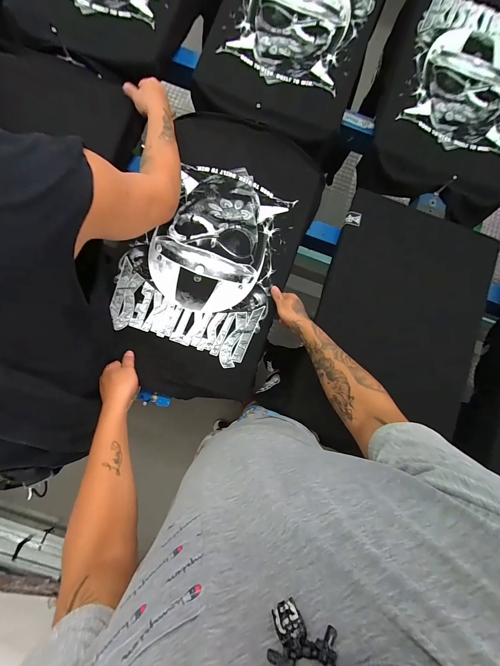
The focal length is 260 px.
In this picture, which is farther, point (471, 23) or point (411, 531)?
point (471, 23)

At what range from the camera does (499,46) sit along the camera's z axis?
740 mm

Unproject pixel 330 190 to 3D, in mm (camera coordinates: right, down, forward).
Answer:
(399, -705, 1297)

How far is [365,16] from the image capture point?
732 mm

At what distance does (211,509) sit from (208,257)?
1.725 ft

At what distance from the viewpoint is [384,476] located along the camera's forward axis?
264mm

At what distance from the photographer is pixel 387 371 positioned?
19.28 inches

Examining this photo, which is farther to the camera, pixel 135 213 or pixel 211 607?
pixel 135 213

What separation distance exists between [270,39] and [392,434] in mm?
1000

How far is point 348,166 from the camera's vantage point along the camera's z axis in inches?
45.56

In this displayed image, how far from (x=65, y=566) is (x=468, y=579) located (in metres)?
0.427

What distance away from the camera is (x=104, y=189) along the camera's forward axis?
0.386 metres

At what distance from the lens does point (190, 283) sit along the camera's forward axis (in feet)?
2.087

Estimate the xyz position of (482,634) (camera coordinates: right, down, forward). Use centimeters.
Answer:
(13.3, 17.3, 15.1)

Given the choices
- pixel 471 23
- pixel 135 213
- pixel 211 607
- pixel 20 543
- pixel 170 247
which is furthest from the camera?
pixel 20 543

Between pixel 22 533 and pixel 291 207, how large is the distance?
6.006 feet

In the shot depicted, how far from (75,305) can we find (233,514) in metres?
0.367

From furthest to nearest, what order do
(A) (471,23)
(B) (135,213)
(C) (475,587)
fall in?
(A) (471,23) > (B) (135,213) > (C) (475,587)

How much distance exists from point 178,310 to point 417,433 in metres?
0.518

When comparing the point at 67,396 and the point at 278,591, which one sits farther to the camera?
the point at 67,396

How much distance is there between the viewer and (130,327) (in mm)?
618

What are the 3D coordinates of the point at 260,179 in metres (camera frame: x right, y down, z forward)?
(0.027, -0.397, 0.679)

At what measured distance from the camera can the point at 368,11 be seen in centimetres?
73.0
